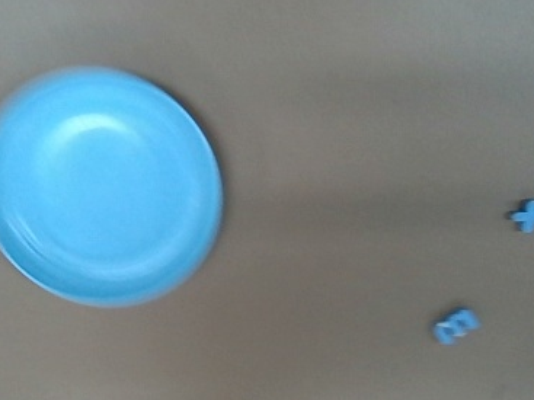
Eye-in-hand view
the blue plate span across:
21 cm
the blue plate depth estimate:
49 cm
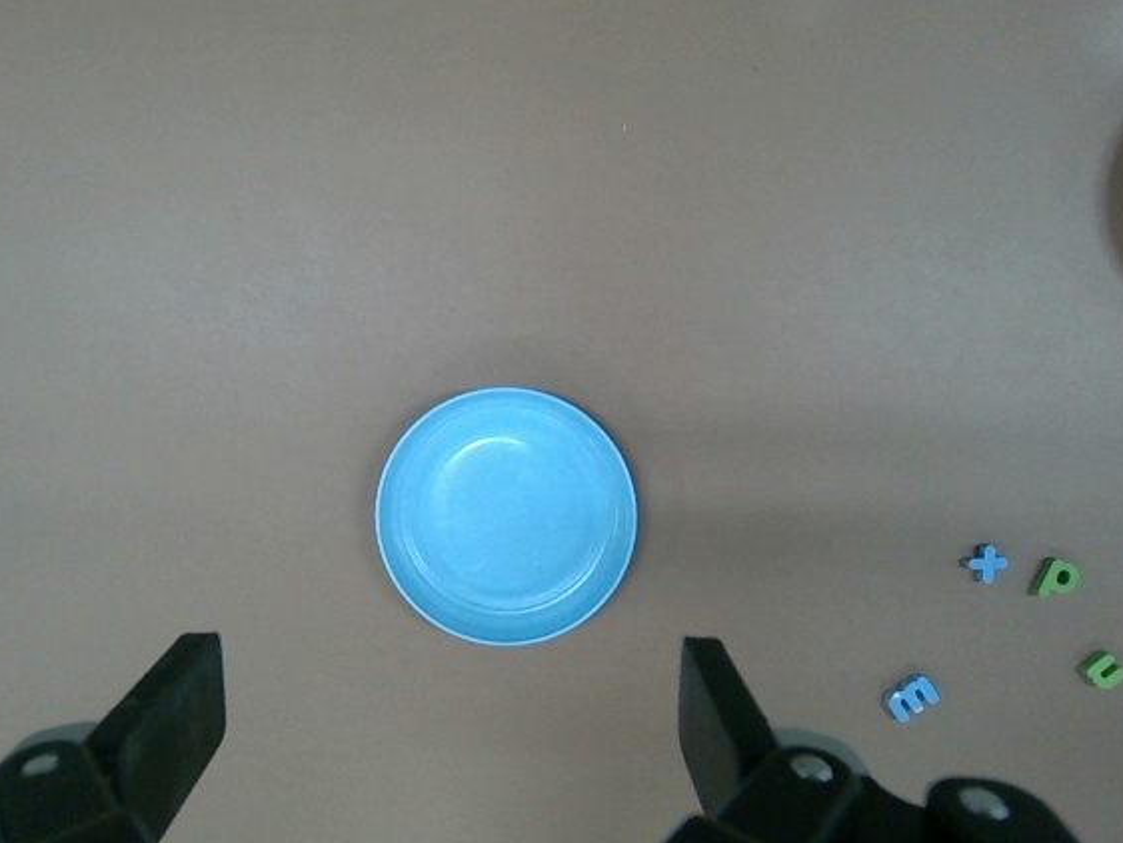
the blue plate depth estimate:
61 cm
